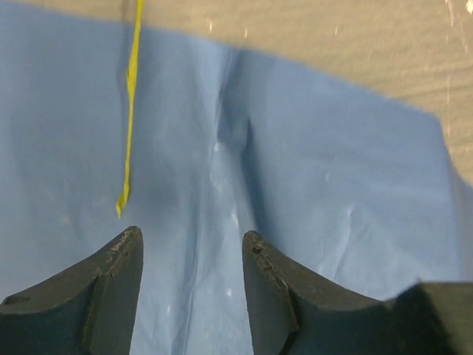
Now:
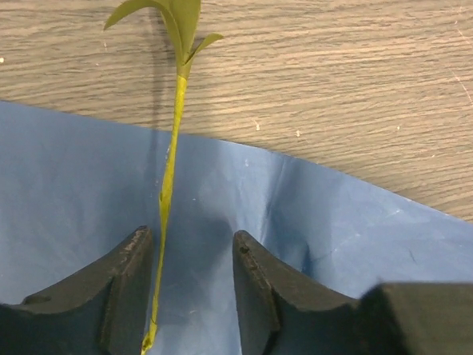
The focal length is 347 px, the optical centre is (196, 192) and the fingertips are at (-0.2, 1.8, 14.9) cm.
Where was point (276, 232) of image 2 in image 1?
[226, 113]
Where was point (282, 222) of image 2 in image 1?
[230, 102]
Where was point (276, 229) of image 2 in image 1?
[226, 111]
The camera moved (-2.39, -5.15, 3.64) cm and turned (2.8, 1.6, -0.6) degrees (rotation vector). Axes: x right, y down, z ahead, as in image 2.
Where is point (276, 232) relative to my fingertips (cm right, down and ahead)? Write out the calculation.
Same point in image 1: (226, 113)
Lens distortion: small
Corrected for the turn = (226, 113) rotated by (-2.8, -1.6, 0.6) degrees = (217, 131)
Disparity in y = 131 - 232 = -101 px
Pixels from centre = 131 - 192 = -61 px
Depth = (focal length × move down - pixels from centre × move ahead) / disparity = (347 × (-5.15) - (-61) × 3.64) / (-101) = (-1787.05 - (-222.04)) / (-101) = -1565.01 / (-101) = 15.5 cm
Right of the camera = (x - centre x) × depth / focal length = (276 - 196) × 15.5 / 347 = 3.6 cm
Down from the camera = (y - centre y) × depth / focal length = (232 - 192) × 15.5 / 347 = 1.8 cm
Offset = (right, down, depth) - fingertips = (3.6, 1.8, 15.5) - (-0.2, 1.8, 14.9) = (3.8, 0.0, 0.6) cm
Is that point where the fingertips would close? maybe
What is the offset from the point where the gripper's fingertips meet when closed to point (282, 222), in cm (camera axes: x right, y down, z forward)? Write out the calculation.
Same point in image 1: (230, 102)
Lens distortion: small
Corrected for the turn = (230, 102) rotated by (-2.8, -1.6, 0.6) degrees = (221, 120)
Disparity in y = 120 - 222 = -102 px
Pixels from centre = 120 - 192 = -72 px
Depth = (focal length × move down - pixels from centre × move ahead) / disparity = (347 × (-5.15) - (-72) × 3.64) / (-102) = (-1787.05 - (-262.08)) / (-102) = -1524.97 / (-102) = 15.0 cm
Right of the camera = (x - centre x) × depth / focal length = (282 - 196) × 15.0 / 347 = 3.7 cm
Down from the camera = (y - centre y) × depth / focal length = (222 - 192) × 15.0 / 347 = 1.3 cm
Offset = (right, down, depth) - fingertips = (3.7, 1.3, 15.0) - (-0.2, 1.8, 14.9) = (3.9, -0.5, 0.1) cm
Is that point where the fingertips would close? maybe
